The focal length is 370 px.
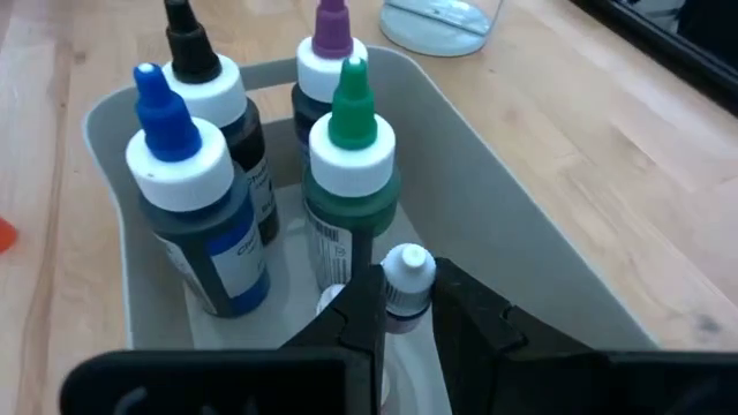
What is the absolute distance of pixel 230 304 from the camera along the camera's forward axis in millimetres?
162

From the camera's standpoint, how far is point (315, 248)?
15.9cm

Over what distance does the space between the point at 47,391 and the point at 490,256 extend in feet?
0.64

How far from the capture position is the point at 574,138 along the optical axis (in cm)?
27.7

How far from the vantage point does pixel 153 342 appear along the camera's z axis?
12.8 cm

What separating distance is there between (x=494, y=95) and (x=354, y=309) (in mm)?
275

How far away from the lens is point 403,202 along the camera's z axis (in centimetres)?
21.6

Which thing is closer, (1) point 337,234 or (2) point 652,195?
(1) point 337,234

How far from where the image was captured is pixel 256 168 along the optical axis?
0.505 ft

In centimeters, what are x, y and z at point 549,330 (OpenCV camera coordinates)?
(3.1, 2.1, 6.4)

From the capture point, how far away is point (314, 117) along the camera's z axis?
0.15 m

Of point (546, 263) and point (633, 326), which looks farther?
point (546, 263)

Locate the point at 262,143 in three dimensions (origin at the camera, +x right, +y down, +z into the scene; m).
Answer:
(-0.044, -0.027, 0.152)

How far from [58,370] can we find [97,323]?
22mm

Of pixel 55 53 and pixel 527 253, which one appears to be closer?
pixel 527 253

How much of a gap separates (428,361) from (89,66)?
0.32 meters

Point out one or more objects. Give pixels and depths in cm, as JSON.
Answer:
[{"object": "white cap", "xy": [401, 304], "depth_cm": 10.1}, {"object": "small white-capped bottle", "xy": [406, 274], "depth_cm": 9.8}]

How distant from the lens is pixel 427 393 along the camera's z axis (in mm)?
163
